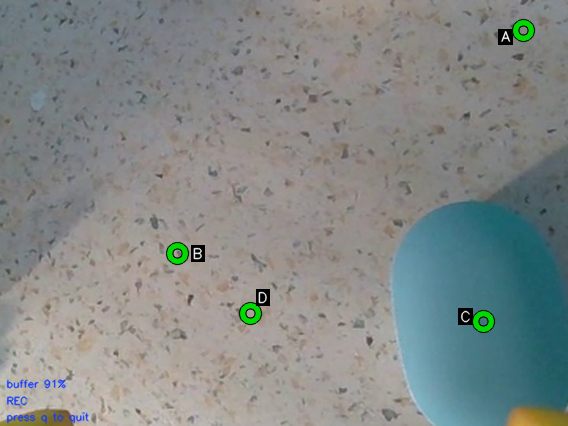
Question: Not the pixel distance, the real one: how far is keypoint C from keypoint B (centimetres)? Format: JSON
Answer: {"value_cm": 10.2}

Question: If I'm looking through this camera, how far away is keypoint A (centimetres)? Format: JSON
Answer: {"value_cm": 17.9}

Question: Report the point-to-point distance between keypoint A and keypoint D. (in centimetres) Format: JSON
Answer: {"value_cm": 11.7}

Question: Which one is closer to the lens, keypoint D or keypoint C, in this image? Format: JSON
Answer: {"value": "keypoint C"}

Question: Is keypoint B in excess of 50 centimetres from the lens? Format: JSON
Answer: {"value": false}

